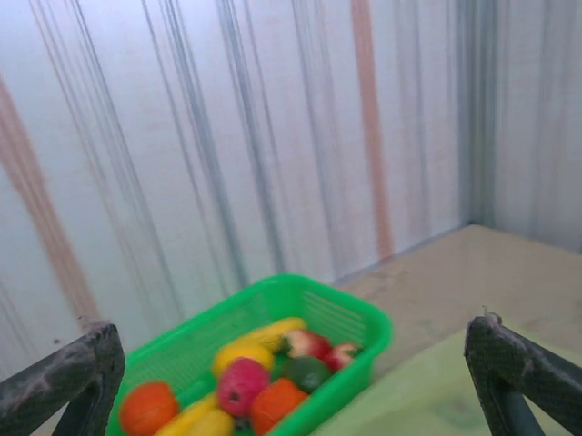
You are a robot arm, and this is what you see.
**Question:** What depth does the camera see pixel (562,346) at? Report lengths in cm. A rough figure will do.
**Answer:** Roughly 48cm

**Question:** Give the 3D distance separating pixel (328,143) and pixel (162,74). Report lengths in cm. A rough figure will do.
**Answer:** Roughly 33cm

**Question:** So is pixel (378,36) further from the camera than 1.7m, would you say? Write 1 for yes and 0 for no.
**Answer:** 0

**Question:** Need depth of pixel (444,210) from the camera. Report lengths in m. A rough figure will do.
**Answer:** Roughly 0.90m

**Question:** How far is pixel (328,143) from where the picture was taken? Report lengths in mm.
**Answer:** Roughly 711mm

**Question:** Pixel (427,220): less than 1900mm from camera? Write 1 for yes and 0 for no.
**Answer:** 1

